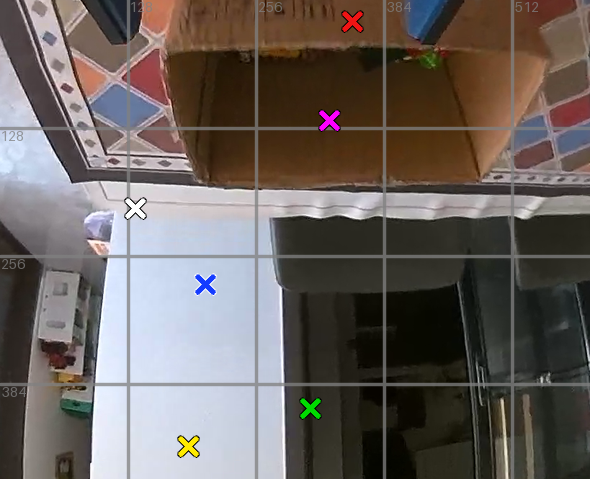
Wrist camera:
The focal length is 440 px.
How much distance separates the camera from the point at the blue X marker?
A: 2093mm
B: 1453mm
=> B
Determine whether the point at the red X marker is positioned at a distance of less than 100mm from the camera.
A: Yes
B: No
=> B
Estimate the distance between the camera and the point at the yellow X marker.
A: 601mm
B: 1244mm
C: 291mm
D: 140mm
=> B
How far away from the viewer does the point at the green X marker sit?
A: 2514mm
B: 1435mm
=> B
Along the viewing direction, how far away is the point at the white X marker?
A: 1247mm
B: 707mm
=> B
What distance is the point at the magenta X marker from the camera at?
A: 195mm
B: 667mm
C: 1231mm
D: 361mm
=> D
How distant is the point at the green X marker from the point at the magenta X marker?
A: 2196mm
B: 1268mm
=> B
